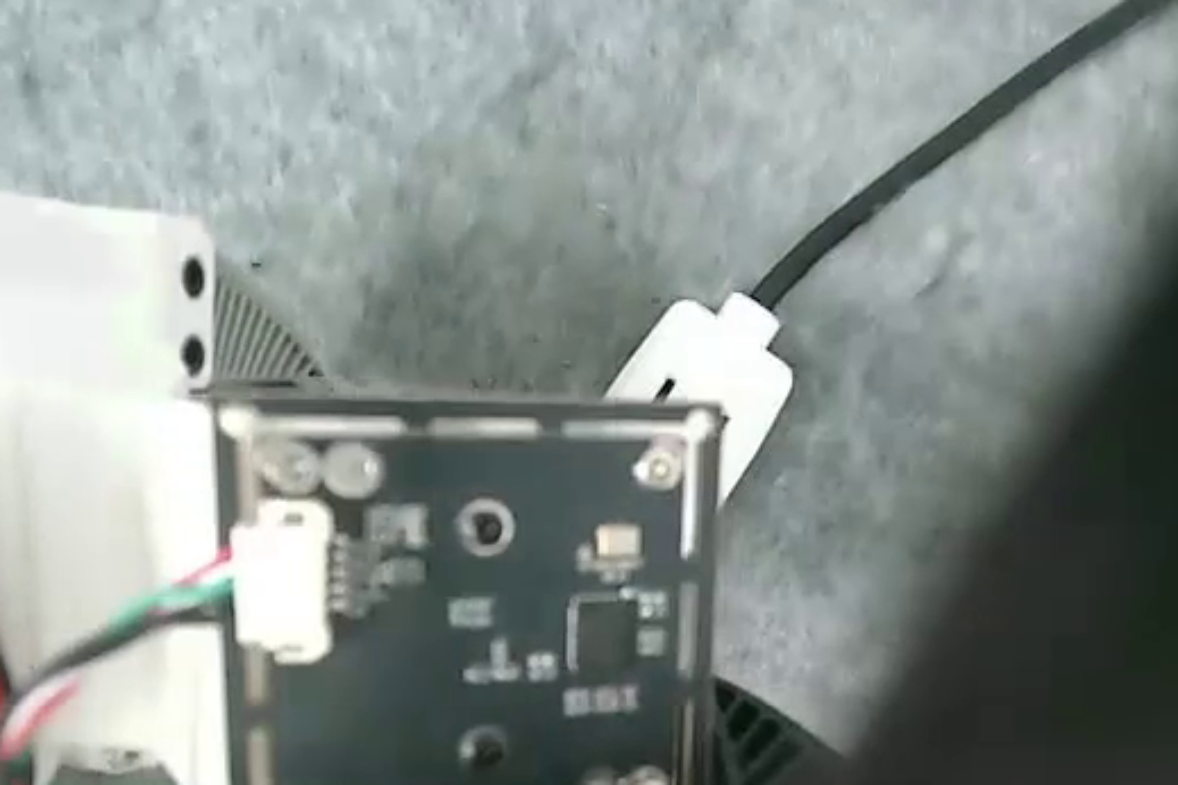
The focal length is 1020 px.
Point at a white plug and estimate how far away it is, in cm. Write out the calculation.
Location: (704, 355)
Edge pixels: (650, 331), (771, 428)
Apparent span = sqrt((771 - 650)**2 + (428 - 331)**2) = 155 px
Real span ~ 3.0 cm
Distance = focal length * real span / apparent span = 1020 * 3.0 / 155 = 19.7 cm
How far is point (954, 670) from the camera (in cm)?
21.6
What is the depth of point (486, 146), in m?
0.20
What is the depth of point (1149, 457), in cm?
21.1
